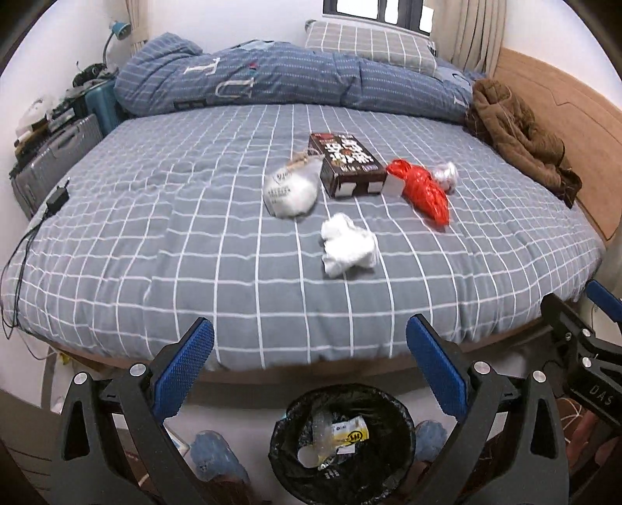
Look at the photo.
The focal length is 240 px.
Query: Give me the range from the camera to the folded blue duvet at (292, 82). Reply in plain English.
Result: 691 mm, roughly.
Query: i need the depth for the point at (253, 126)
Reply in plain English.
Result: Looks like 590 mm.
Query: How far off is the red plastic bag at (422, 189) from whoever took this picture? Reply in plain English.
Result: Depth: 337 mm.
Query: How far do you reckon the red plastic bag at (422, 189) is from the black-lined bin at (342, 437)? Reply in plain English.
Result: About 599 mm, straight-line.
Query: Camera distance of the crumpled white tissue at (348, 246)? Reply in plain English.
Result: Its depth is about 246 mm.
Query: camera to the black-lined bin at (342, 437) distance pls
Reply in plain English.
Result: Around 482 mm.
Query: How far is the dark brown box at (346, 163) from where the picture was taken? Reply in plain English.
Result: It's roughly 352 mm from the lens.
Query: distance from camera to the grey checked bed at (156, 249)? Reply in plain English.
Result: Roughly 278 mm.
